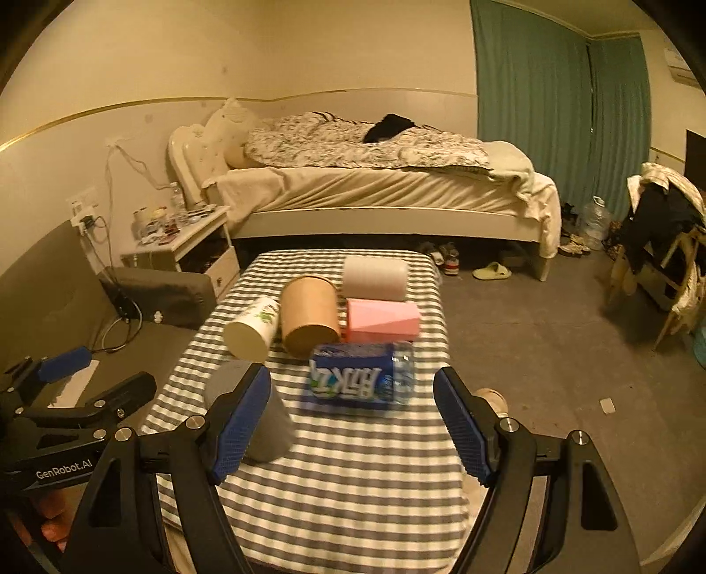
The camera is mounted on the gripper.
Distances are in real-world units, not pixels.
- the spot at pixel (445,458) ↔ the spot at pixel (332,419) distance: 13 cm
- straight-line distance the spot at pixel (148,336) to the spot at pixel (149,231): 52 cm
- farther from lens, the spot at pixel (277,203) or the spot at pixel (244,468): the spot at pixel (277,203)
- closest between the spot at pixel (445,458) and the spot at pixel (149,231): the spot at pixel (445,458)
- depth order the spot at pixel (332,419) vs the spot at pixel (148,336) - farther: the spot at pixel (148,336)
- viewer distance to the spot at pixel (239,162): 148 cm
